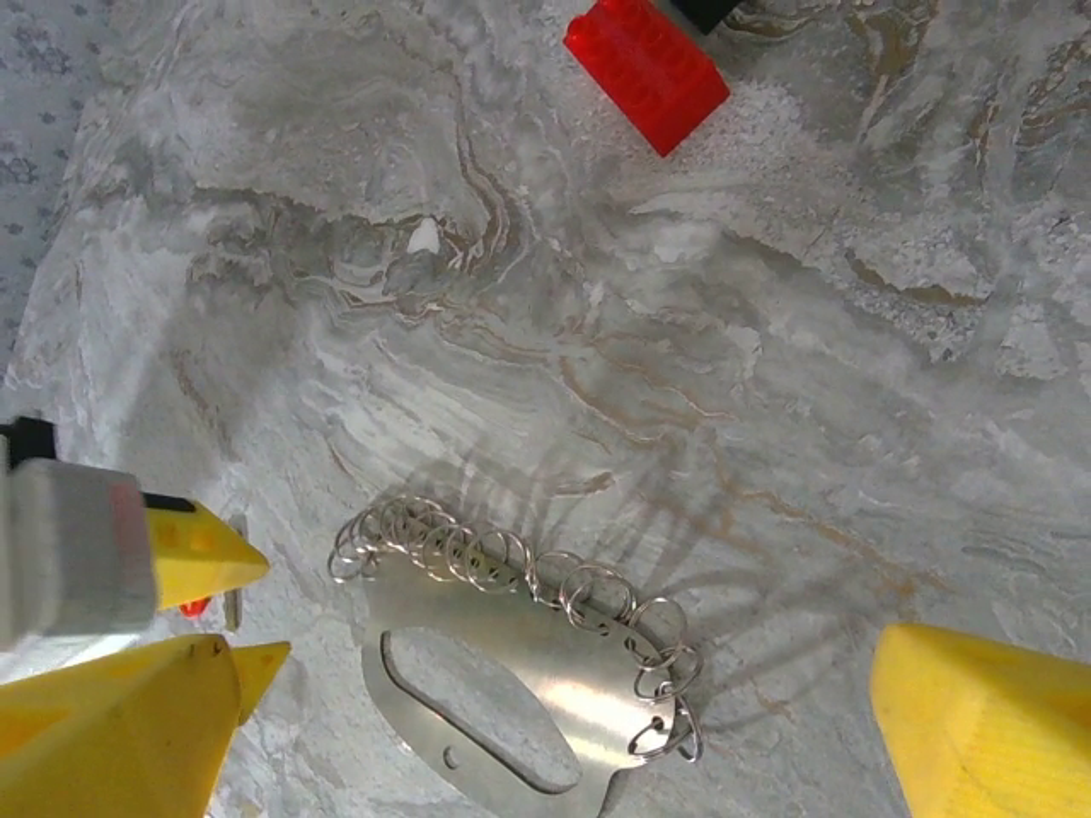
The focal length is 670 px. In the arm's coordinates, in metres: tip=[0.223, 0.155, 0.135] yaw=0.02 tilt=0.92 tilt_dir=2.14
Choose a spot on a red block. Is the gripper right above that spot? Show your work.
Red block: at (645, 63)
Spot straight below the gripper: (794, 633)
Gap right in the image ~ -0.019 m
Gap up in the image ~ 0.189 m
Image right, in the arm's axes = (cos(yaw), sin(yaw)) = (cos(0.02), sin(0.02)) = (1.000, 0.020)
Image up, in the arm's axes = (-sin(yaw), cos(yaw)) = (-0.020, 1.000)
Move = gap right * image right + gap up * image up = -0.019 * (1.000, 0.020) + 0.189 * (-0.020, 1.000) = (-0.023, 0.189) m
Target = tip + move = (0.223, 0.155) + (-0.023, 0.189) = (0.200, 0.344) m
Length of the move = sqrt((-0.023)**2 + 0.189**2) = 0.190 m
Lined up (within 0.02 m)? 0.190 >= 0.02, so no
